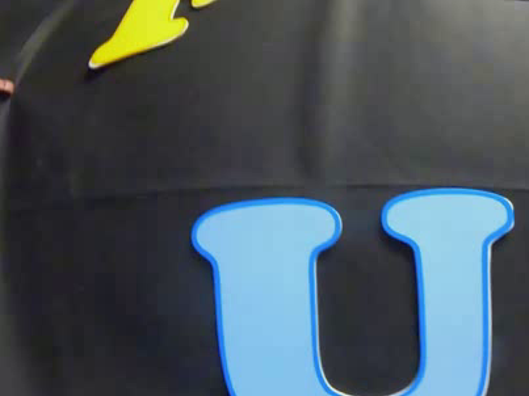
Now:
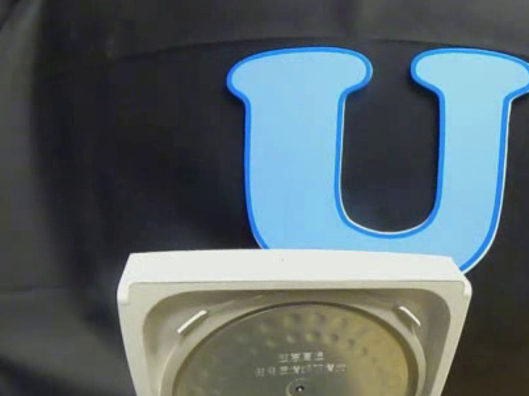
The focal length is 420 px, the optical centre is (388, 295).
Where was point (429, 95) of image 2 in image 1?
[404, 248]
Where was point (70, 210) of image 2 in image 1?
[49, 356]
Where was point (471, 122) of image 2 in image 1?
[451, 277]
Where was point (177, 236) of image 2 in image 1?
[158, 395]
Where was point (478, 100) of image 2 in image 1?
[456, 250]
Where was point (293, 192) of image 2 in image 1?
[271, 361]
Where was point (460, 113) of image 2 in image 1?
[437, 268]
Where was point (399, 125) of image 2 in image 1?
[375, 279]
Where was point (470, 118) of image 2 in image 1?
[449, 273]
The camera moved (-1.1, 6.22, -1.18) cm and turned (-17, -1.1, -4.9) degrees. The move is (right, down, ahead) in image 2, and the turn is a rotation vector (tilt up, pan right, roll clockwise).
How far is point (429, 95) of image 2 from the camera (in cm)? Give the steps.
Same point in image 1: (404, 248)
Lens distortion: too large to triangulate
Estimated depth ≈ 39.6 cm
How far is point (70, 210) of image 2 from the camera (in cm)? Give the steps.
Same point in image 1: (49, 356)
Lens distortion: too large to triangulate
Estimated depth ≈ 47.1 cm
